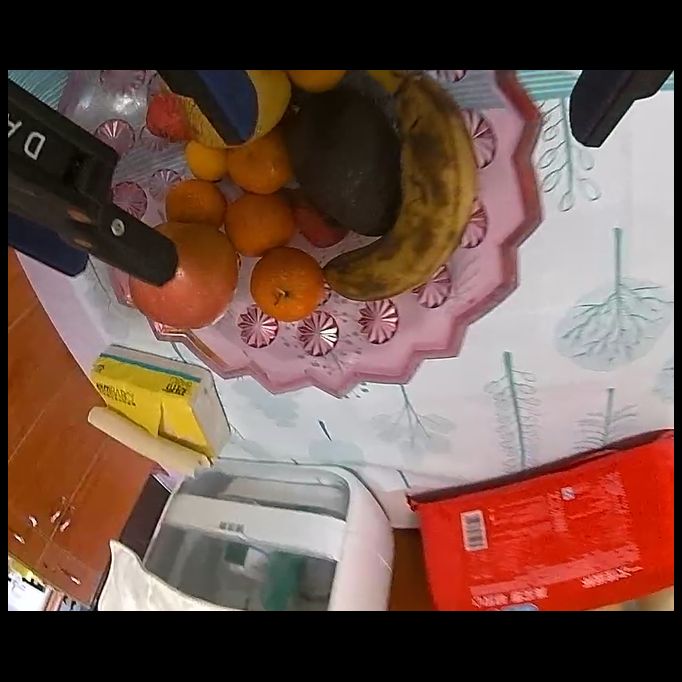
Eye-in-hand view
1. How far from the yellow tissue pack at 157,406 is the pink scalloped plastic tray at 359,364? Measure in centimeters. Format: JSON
{"result_cm": 22.9}
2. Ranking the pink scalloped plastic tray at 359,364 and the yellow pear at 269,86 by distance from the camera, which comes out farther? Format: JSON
{"result": "pink scalloped plastic tray"}
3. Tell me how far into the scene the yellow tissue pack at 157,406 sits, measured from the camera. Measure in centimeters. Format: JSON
{"result_cm": 38.4}
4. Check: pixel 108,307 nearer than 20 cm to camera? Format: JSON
{"result": false}
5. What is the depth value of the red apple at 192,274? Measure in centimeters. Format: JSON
{"result_cm": 22.8}
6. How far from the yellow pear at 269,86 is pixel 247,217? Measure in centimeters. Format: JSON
{"result_cm": 8.2}
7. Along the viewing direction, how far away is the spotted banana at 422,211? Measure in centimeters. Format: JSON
{"result_cm": 18.3}
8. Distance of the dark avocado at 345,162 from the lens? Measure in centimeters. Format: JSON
{"result_cm": 18.9}
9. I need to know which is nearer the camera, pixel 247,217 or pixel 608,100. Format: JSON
{"result": "pixel 608,100"}
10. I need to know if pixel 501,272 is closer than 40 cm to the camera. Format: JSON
{"result": true}
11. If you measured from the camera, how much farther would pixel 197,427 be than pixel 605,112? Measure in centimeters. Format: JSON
{"result_cm": 31.9}
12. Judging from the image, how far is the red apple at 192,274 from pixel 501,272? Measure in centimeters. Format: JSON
{"result_cm": 16.4}
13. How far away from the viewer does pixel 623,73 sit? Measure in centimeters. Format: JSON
{"result_cm": 6.3}
